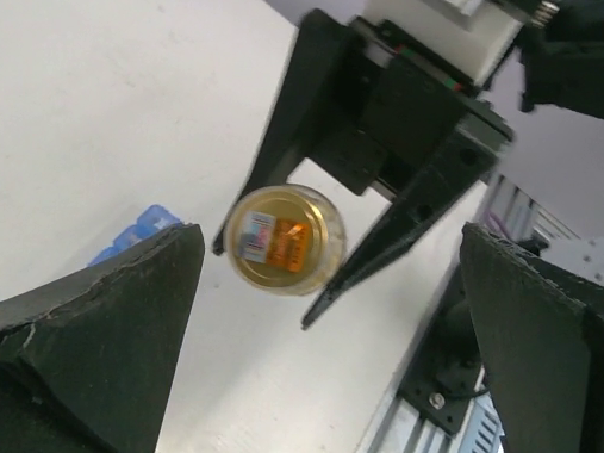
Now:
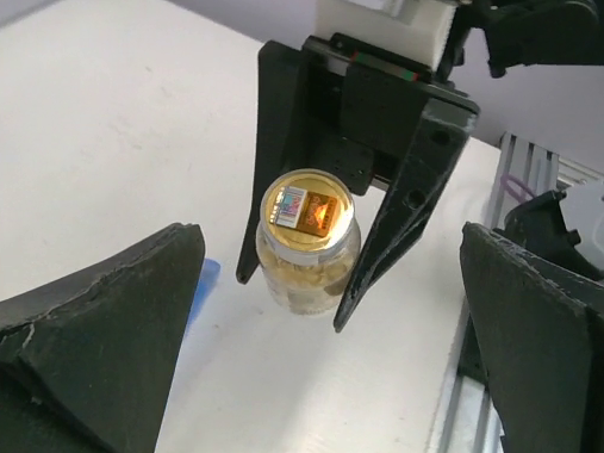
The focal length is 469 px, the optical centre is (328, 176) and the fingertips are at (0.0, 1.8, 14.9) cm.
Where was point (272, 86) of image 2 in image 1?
[305, 57]
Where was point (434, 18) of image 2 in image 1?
[495, 31]
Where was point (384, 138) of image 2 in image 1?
[404, 142]
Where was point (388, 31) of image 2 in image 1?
[443, 32]
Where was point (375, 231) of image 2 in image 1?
[373, 236]
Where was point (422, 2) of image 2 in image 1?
[489, 10]
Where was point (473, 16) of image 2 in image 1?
[527, 42]
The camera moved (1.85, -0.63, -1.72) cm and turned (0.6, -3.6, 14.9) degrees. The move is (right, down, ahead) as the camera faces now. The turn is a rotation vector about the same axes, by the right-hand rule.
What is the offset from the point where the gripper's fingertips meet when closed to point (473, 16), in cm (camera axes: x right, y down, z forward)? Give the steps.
Same point in image 1: (527, 42)
Lens distortion: small
Without the rotation = (527, 42) rotated by (-0.6, 3.6, -14.9) degrees = (520, -8)
Disparity in x = 520 - 473 = 47 px
Pixels from centre = 520 - 328 = 192 px
Depth = (focal length · move right - pixels from centre · move ahead) / disparity = (469 · 1.85 - 192 · (-1.72)) / 47 = (867.65 - (-330.24)) / 47 = 1197.89 / 47 = 25.5 cm
Right of the camera ≈ 8.0 cm
Down from the camera ≈ -8.8 cm
From the fingertips = (right, down, depth) - fingertips = (8.0, -8.8, 25.5) - (0.0, 1.8, 14.9) = (8.0, -10.6, 10.6) cm
Would closing now pinch that exact spot? no
